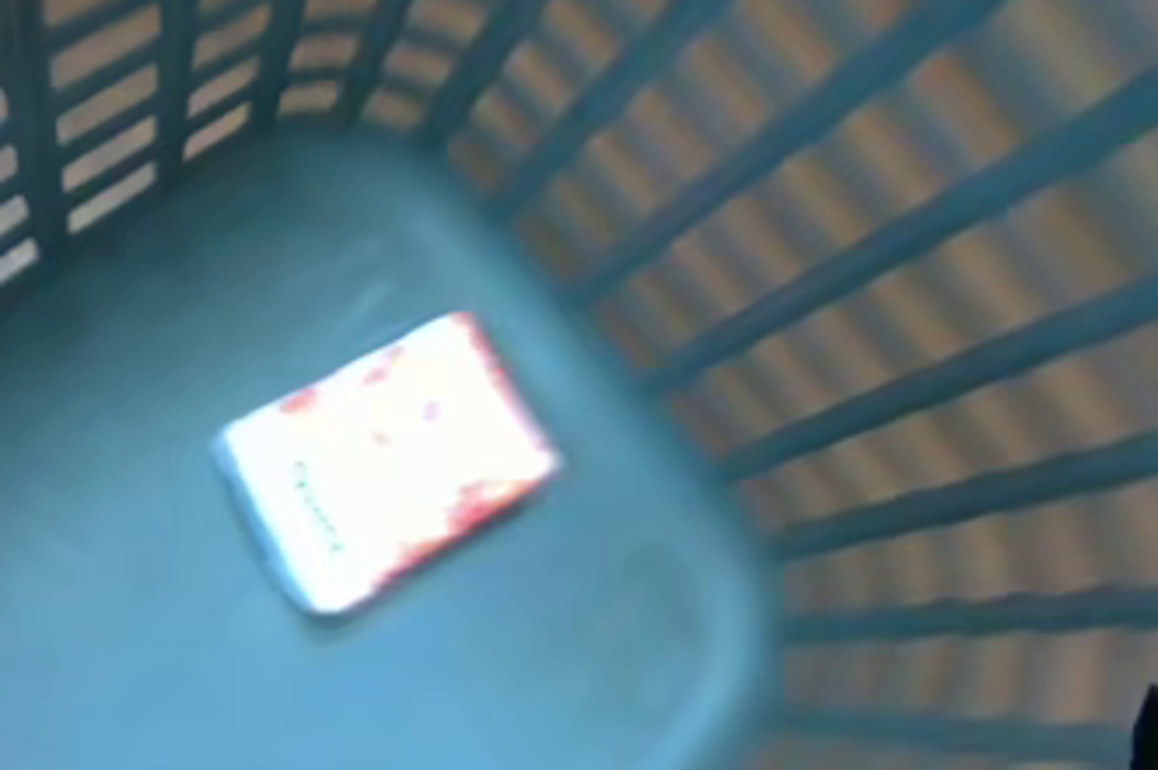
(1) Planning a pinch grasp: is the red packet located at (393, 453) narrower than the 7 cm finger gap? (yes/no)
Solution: yes
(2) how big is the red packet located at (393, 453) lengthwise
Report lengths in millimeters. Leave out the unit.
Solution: 77
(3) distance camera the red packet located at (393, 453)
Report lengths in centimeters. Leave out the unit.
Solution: 29.6
